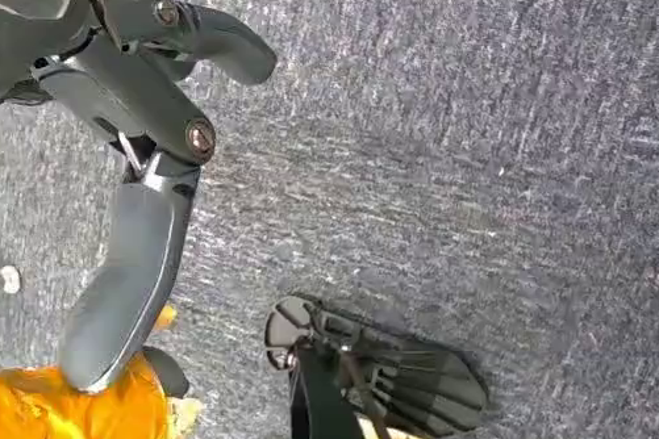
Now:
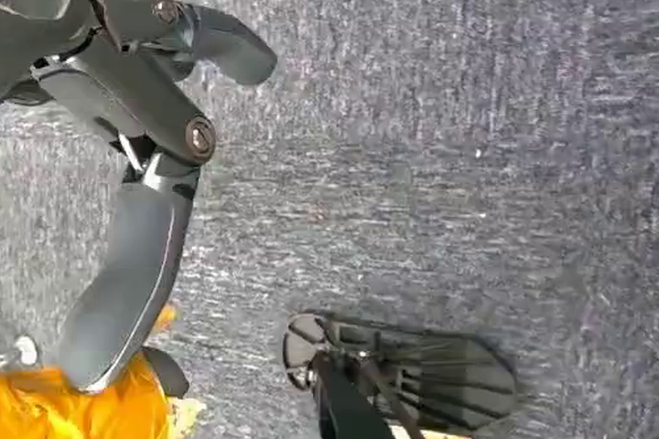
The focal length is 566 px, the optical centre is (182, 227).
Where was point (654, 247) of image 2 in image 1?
[654, 297]
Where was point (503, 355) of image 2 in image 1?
[480, 372]
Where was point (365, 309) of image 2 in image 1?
[355, 303]
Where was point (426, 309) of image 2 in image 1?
[415, 314]
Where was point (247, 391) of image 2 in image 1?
[223, 359]
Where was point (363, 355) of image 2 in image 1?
[345, 349]
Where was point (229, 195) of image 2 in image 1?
[240, 164]
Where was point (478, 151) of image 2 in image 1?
[501, 169]
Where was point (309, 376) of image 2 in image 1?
[289, 360]
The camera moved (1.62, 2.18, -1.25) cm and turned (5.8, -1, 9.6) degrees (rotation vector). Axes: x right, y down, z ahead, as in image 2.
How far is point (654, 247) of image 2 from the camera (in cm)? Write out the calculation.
Match in image 1: (654, 297)
Lens distortion: too large to triangulate
Depth ≈ 47.5 cm
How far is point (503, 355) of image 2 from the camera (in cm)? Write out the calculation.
Match in image 1: (480, 372)
Lens distortion: small
Without the rotation = (480, 372) rotated by (-5.8, 1, -9.6) degrees = (527, 381)
Disparity in y = 381 - 355 = 26 px
Pixels from centre = 381 - 227 = 154 px
Depth = (focal length × move down - pixels from centre × move ahead) / disparity = (566 × 2.18 - 154 × (-1.25)) / 26 = (1233.88 - (-192.5)) / 26 = 1426.38 / 26 = 54.9 cm
